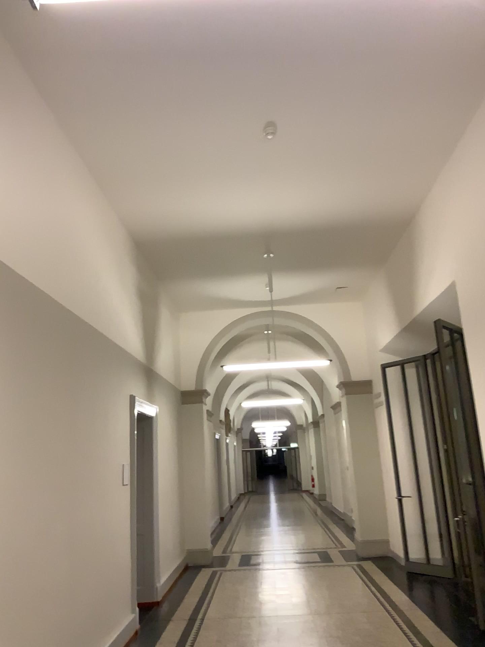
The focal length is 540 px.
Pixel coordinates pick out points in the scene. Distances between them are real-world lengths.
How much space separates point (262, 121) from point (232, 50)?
0.89 m

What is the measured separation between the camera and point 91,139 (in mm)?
4699

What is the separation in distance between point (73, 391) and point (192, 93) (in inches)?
100

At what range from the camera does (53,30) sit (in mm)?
3535

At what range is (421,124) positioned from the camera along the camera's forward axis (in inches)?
188

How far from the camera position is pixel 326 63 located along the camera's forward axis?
13.0 feet

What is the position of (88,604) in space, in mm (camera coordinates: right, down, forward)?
(-1247, 2343, 4383)

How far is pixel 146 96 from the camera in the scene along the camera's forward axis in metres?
4.19

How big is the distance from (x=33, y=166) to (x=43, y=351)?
1313 millimetres

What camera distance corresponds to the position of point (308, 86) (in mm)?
4195

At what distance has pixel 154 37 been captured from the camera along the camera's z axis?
363 centimetres

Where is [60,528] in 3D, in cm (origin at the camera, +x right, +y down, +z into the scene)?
(-132, 154, 391)

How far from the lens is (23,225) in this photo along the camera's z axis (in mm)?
3615

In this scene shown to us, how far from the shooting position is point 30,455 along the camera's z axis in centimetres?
347

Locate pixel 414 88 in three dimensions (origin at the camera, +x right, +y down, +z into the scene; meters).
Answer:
(1.38, -1.82, 4.30)
